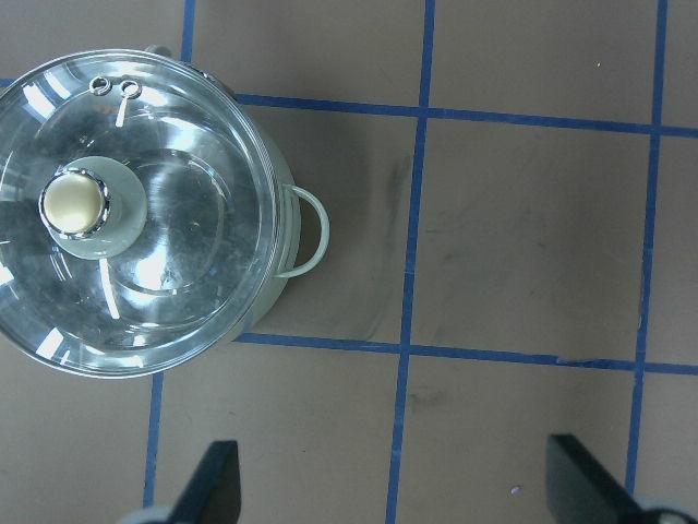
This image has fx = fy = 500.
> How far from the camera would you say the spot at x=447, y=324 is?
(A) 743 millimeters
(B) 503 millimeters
B
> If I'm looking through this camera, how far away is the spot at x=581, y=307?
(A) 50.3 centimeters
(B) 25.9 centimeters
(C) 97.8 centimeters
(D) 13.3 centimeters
A
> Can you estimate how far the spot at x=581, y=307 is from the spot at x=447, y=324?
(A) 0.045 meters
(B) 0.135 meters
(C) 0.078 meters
B
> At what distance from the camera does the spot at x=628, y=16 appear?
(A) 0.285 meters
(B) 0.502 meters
B
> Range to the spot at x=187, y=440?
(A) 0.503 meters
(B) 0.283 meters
A
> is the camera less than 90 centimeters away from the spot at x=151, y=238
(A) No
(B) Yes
B
